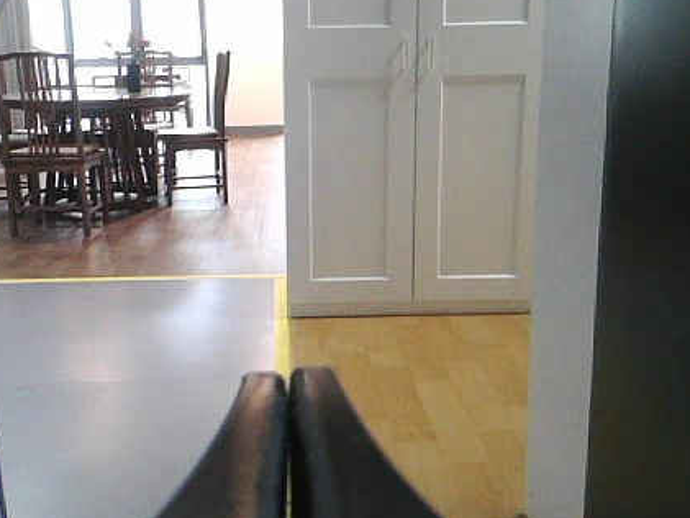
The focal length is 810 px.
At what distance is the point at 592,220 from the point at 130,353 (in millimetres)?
1821

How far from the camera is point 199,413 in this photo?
2302 mm

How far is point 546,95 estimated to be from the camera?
1591mm

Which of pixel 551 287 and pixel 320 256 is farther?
pixel 320 256

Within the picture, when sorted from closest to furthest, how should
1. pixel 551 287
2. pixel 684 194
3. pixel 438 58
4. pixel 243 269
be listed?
pixel 684 194
pixel 551 287
pixel 438 58
pixel 243 269

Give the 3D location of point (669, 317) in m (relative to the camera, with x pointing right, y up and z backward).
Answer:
(0.392, -0.069, -1.028)

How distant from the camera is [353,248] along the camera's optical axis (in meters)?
3.032

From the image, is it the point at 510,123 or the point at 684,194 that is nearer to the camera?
the point at 684,194

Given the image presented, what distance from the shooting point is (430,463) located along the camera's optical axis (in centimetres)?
206.6

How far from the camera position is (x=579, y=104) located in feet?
4.684

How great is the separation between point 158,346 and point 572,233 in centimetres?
172.2

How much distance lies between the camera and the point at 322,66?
9.369ft

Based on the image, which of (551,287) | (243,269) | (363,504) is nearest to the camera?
(363,504)

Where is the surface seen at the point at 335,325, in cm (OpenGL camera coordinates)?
(-3.7, -24.2, -299.9)

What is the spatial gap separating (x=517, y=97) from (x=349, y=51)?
2.040 ft

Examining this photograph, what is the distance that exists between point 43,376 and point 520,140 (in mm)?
1837

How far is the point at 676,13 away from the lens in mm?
972

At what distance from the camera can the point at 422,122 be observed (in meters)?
2.933

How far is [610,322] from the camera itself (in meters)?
1.222

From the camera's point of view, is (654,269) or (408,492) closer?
(408,492)

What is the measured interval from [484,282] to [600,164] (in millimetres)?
1776

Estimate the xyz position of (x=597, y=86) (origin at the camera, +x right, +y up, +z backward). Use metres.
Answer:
(0.410, 0.284, -1.349)

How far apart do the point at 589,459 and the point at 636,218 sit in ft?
1.411
